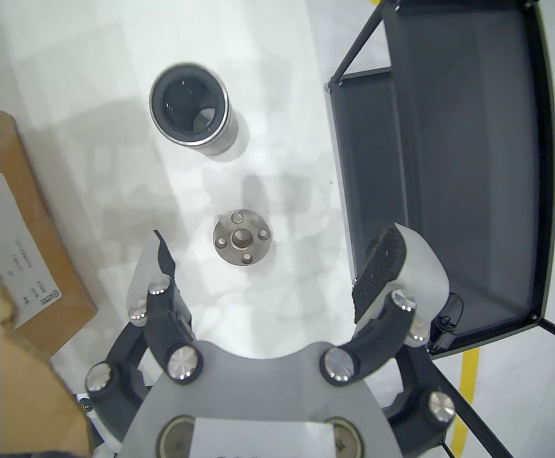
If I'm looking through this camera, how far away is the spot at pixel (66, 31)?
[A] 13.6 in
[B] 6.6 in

B

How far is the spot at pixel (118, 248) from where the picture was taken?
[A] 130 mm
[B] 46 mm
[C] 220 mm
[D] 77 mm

C

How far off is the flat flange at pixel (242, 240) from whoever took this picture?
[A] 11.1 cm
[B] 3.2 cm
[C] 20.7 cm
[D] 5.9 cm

C

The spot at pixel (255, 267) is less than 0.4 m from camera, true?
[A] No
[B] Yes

B

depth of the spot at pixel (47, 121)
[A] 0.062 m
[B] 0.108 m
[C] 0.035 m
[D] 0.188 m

D

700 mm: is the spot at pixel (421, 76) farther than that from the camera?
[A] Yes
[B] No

B

